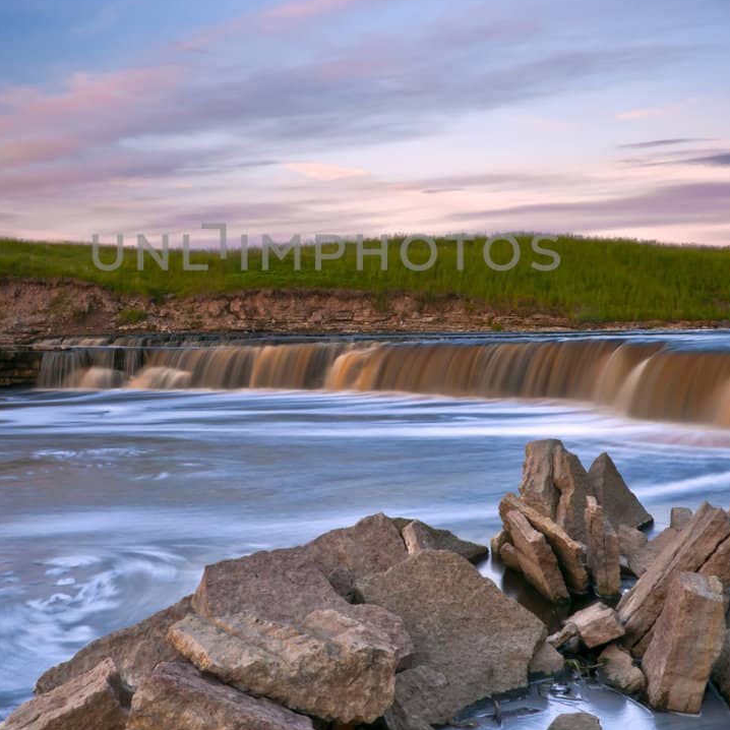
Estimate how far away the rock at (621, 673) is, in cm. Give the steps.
Endpoints: (598, 656), (645, 685)
True size: about 20.5 cm
Apparent size = sqrt((645 - 598)^2 + (685 - 656)^2) = 55 px
Focal length: about 900 px
Depth = focal length * true size / apparent size = 900 * 20.5 / 55 = 335.5 cm
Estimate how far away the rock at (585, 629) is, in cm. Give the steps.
Endpoints: (548, 642), (615, 611)
True size: about 28.7 cm
Apparent size = sqrt((615 - 548)^2 + (642 - 611)^2) = 74 px
Depth = focal length * true size / apparent size = 900 * 28.7 / 74 = 349.1 cm
